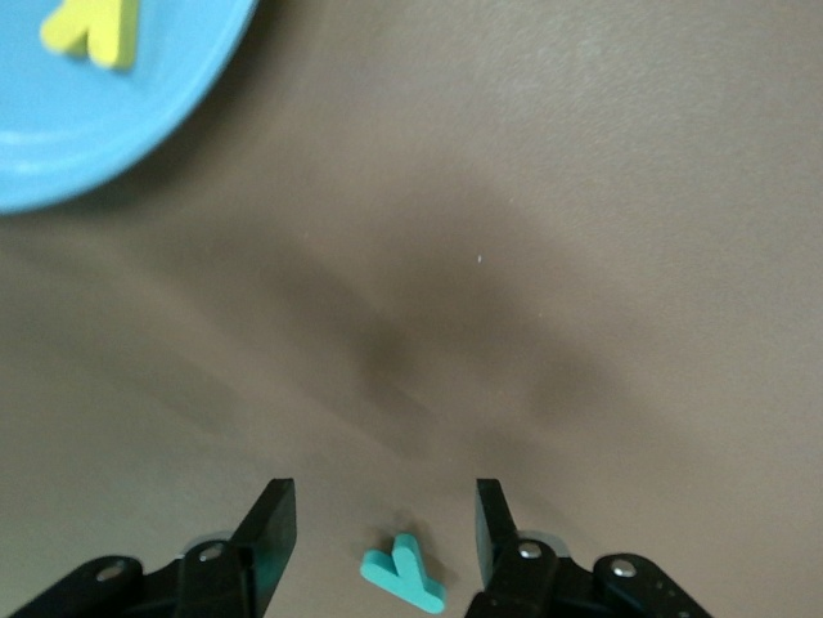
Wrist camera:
**Question:** What about the blue plate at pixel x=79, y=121, within 7 cm of the jaw tips? True or false?
**Answer:** false

